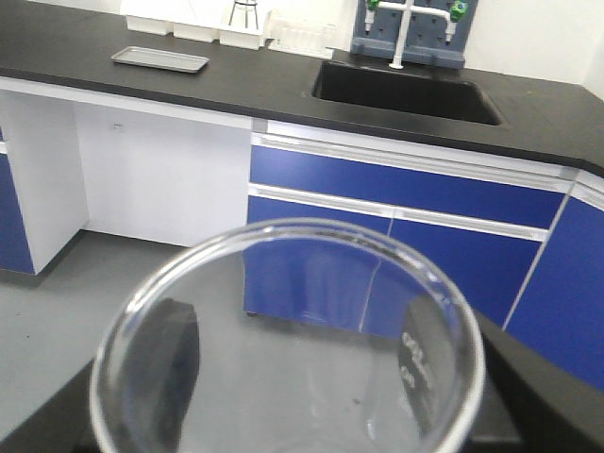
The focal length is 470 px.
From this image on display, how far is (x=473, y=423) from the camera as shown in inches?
3.03

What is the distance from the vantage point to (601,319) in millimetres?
1162

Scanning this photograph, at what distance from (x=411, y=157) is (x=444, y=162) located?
82 mm

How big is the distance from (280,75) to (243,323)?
129.5cm

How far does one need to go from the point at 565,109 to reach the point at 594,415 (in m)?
1.585

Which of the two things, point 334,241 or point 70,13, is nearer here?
point 334,241

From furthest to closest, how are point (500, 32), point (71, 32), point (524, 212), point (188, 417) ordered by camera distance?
point (500, 32), point (71, 32), point (524, 212), point (188, 417)

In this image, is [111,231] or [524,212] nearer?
[524,212]

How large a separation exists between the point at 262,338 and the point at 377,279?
1.31 inches

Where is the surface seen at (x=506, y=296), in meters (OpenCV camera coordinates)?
(0.587, 0.241, 1.342)

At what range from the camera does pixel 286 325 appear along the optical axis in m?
0.126

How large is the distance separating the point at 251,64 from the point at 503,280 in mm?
970

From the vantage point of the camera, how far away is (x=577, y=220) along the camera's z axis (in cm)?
115.0

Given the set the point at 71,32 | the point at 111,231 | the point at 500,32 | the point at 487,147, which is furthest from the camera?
the point at 111,231

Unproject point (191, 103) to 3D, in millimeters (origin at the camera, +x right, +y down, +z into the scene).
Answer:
(-267, -265, 1127)

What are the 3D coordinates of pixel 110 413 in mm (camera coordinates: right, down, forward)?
(-32, 34, 79)

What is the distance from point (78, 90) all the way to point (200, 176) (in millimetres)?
563

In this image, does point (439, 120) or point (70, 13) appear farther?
point (70, 13)

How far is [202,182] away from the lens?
1.659 m

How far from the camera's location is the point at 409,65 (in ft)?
5.348

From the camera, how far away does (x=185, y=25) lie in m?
1.542

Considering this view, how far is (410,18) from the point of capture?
158.2 centimetres

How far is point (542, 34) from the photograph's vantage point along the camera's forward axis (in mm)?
1625
